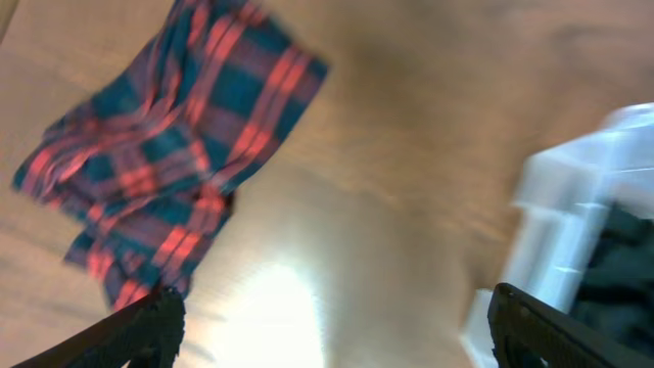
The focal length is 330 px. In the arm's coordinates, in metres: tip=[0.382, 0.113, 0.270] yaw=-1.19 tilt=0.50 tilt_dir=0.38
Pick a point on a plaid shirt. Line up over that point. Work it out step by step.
Plaid shirt: pixel (141, 162)
Spot straight below the gripper: (326, 224)
Gap right in the picture: about -0.200 m
Gap up in the picture: about 0.067 m
Picture right, in the arm's axes = (cos(yaw), sin(yaw)) = (cos(-1.19), sin(-1.19)) = (0.372, -0.928)
Picture up, in the arm's axes = (-sin(yaw), cos(yaw)) = (0.928, 0.372)
Move = gap right * picture right + gap up * picture up = -0.200 * (0.372, -0.928) + 0.067 * (0.928, 0.372) = (-0.012, 0.211) m
New position = tip + move = (0.382, 0.113) + (-0.012, 0.211) = (0.370, 0.324) m
Distance to move = sqrt((-0.012)^2 + 0.211^2) = 0.211 m
Lined up already (within 0.02 m)? 0.211 >= 0.02, so no
